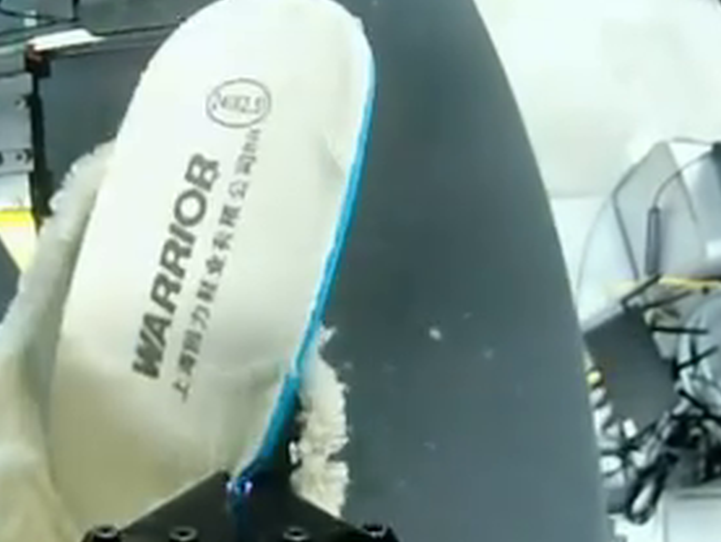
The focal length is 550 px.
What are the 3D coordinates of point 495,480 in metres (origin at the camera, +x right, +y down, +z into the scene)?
(0.055, 0.079, 0.199)

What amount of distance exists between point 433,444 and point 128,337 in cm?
12.3

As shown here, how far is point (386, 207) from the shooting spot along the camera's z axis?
233mm

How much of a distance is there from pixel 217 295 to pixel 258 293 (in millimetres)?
10

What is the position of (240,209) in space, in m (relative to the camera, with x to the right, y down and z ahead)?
(-0.028, -0.014, 0.127)

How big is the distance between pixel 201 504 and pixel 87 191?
0.402 feet

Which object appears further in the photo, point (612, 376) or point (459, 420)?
point (612, 376)

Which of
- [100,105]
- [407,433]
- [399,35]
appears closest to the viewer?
[407,433]

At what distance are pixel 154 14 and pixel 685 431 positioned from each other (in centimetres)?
101.4

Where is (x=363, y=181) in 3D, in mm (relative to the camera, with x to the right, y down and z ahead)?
(2, -38, 237)

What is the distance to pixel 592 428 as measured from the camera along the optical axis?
21.0cm

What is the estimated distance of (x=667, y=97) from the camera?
125.4 centimetres

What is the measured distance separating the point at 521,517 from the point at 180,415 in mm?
144

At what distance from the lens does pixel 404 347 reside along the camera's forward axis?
0.699ft

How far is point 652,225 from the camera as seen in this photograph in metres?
0.869

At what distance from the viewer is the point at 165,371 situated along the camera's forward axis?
0.409 feet

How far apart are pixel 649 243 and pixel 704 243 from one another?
135 millimetres

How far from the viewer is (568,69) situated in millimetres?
1236

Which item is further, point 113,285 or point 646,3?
point 646,3

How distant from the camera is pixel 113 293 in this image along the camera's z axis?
13.0 cm

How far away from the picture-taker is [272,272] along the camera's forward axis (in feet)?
0.407

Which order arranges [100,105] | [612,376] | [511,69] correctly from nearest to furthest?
[100,105], [612,376], [511,69]

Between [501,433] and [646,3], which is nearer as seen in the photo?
[501,433]
